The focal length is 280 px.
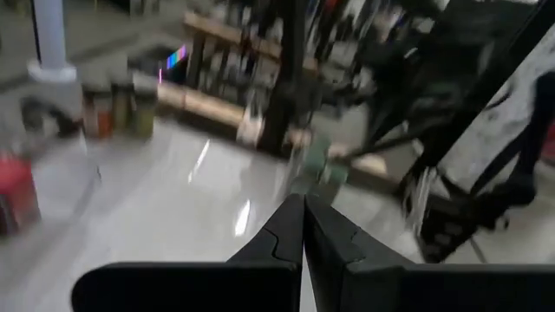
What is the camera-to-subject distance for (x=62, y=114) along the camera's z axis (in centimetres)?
49.4

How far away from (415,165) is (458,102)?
0.31m

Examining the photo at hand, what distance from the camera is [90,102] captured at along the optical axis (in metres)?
0.47

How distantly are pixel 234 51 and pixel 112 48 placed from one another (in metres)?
1.96

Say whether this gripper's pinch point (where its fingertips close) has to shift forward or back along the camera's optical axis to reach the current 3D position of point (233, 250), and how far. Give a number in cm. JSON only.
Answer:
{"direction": "forward", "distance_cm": 32.5}

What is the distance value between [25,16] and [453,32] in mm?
3859

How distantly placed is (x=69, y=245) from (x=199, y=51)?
1486 millimetres

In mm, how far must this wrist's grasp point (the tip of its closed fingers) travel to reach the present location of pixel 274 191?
471

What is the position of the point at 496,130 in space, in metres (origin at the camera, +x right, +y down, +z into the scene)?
(1.967, -0.256, 2.519)

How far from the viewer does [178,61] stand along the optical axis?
179.9cm

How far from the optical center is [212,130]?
2.177ft

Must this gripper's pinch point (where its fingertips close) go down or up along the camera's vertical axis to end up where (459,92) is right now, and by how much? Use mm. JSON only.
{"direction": "up", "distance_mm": 110}

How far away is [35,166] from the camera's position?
428 mm

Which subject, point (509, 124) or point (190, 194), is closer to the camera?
point (190, 194)

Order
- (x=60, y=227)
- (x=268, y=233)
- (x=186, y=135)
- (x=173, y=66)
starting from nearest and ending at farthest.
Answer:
(x=268, y=233) → (x=60, y=227) → (x=186, y=135) → (x=173, y=66)

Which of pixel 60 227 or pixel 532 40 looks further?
pixel 532 40

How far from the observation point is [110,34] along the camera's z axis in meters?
3.10

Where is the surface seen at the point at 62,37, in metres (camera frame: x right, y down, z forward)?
(-1.629, -0.910, 2.089)

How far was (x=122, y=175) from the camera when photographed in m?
0.48

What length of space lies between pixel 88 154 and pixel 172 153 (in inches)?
5.53

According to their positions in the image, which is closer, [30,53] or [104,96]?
[104,96]

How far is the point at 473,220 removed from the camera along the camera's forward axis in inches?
28.65

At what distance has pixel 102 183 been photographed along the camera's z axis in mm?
450

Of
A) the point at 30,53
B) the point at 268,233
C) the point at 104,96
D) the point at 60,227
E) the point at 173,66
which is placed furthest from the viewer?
the point at 30,53

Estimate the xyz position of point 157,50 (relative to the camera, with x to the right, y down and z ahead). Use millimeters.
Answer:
(-819, -724, 1872)

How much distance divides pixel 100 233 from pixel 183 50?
185.0cm

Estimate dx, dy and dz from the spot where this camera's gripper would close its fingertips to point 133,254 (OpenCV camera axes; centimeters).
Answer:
(-20.7, 11.0, 26.6)
